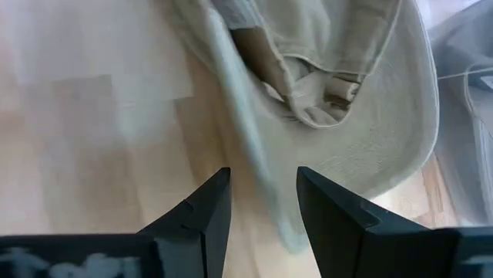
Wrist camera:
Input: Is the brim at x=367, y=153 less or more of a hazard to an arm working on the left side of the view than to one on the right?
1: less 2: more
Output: 1
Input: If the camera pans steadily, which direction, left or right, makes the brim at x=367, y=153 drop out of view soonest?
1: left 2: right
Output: 1
